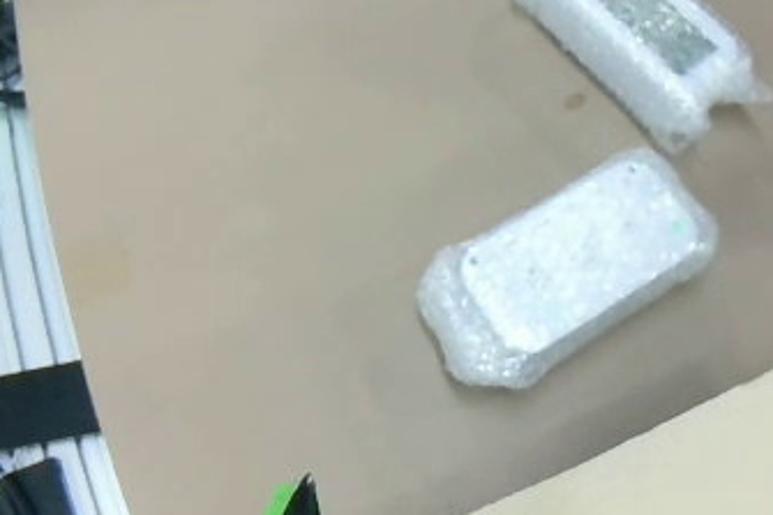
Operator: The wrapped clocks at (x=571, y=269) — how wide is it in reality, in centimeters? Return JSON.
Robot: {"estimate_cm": 8.0}
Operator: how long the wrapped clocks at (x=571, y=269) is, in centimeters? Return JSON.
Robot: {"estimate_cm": 17.3}
